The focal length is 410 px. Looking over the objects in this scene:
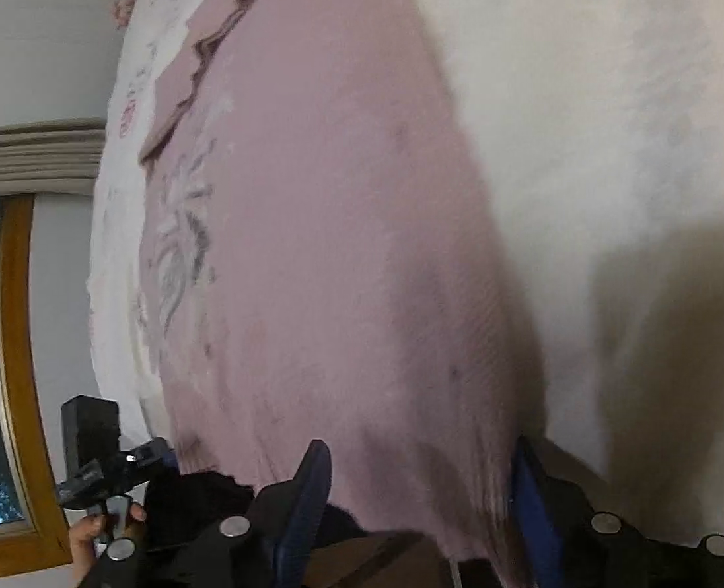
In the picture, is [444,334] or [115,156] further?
[115,156]

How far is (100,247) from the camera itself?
0.774m

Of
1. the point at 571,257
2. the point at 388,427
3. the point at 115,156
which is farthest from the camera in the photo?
the point at 115,156

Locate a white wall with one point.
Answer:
[8, 25]

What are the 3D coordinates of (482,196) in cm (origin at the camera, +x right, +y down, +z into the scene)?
(3.3, -2.8, 10.8)

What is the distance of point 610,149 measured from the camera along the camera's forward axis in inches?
2.83

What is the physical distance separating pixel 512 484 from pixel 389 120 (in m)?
0.124

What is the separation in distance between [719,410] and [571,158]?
0.067m

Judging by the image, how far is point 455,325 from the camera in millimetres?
113

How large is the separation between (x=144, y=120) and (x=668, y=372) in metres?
0.718

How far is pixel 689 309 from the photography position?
65 mm

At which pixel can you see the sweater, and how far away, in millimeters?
(318,224), 164 millimeters

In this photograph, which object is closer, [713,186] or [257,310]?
[713,186]

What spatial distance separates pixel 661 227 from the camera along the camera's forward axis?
0.215 feet

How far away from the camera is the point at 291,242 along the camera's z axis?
181mm

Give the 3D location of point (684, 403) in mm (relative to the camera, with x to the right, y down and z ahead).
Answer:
(71, 23, 66)

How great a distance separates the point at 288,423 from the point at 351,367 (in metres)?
0.064

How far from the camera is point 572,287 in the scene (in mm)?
84

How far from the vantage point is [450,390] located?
0.114 metres
